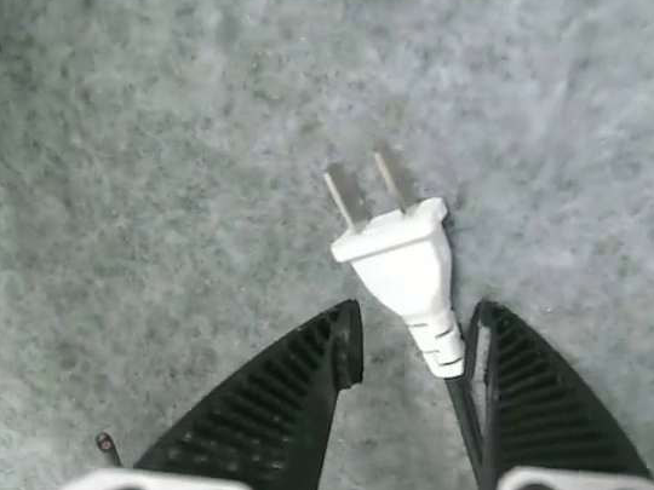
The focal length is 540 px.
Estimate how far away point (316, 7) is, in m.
0.112
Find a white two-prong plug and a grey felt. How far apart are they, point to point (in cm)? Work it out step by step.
White two-prong plug: at (397, 249), depth ≈ 11.3 cm
Grey felt: at (567, 80), depth ≈ 10.1 cm
Gap across the image ≈ 4.5 cm
Depth gap = 11.3 − 10.1 = 1.2 cm
Straight-line distance = √(gap across the image² + depth gap²) = √(4.5² + 1.2²) = 4.7 cm
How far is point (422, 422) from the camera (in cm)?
13.1
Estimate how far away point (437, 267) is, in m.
0.113
